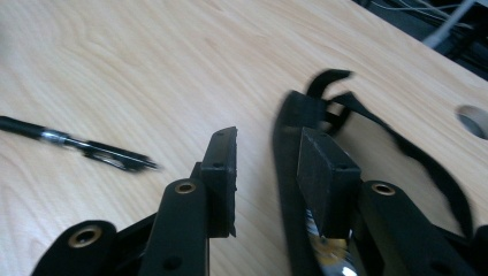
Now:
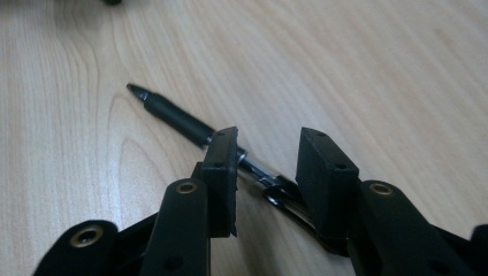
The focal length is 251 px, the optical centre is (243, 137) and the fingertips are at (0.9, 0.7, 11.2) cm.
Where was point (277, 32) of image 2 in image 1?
[95, 62]
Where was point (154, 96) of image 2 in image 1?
[2, 117]
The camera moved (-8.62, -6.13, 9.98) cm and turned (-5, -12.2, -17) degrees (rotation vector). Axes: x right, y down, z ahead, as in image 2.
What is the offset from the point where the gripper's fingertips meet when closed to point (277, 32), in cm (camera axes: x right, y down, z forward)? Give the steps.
Match in image 1: (95, 62)
Lens distortion: small
Without the rotation = (95, 62) rotated by (5, 12.2, 17) degrees = (184, 14)
Shift in x = 184 − 277 = -93 px
Pixels from centre = 184 − 243 = -59 px
Depth = (focal length × move right − pixels from centre × move ahead) / shift = (251 × (-8.62) − (-59) × 9.98) / (-93) = (-2163.62 − (-588.82)) / (-93) = -1574.8 / (-93) = 16.9 cm
Right of the camera = (x − centre x) × depth / focal length = (277 − 243) × 16.9 / 251 = 2.3 cm
Down from the camera = (y − centre y) × depth / focal length = (32 − 137) × 16.9 / 251 = -7.1 cm
Offset = (right, down, depth) − fingertips = (2.3, -7.1, 16.9) − (0.9, 0.7, 11.2) = (1.4, -7.8, 5.7) cm
If I closed now, would that point be between the fingertips? no
